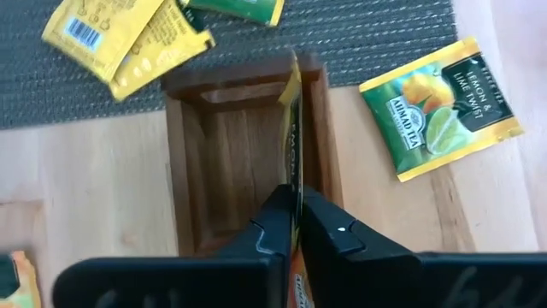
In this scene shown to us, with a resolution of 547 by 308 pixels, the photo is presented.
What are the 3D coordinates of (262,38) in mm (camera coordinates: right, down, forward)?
(-5, -76, 182)

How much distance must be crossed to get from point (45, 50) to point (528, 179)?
12.94 inches

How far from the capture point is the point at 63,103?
0.190 meters

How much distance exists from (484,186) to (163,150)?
205 mm

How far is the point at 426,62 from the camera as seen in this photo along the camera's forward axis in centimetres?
17.3

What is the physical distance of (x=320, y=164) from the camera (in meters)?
0.130

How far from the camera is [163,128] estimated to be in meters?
0.184

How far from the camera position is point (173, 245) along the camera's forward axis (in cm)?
18.1

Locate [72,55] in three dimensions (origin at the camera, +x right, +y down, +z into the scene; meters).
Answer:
(-0.131, -0.065, 0.181)

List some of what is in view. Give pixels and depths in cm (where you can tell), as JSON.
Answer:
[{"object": "yellow-and-green sachet", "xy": [440, 108], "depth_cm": 16.9}, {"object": "dark woven mat", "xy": [367, 34], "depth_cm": 17.9}, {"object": "brown wooden tray", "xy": [179, 162], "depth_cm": 13.4}, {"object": "yellow tea sachet", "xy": [291, 140]}]

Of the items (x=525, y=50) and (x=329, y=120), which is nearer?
(x=329, y=120)

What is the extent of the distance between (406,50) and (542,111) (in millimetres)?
91

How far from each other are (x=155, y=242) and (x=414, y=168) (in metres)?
0.172

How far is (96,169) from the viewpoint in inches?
7.32

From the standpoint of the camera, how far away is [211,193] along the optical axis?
17.4 cm

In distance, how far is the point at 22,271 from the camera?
0.602 ft

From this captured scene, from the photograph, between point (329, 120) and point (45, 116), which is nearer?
point (329, 120)

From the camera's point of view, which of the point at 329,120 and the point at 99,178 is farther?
the point at 99,178
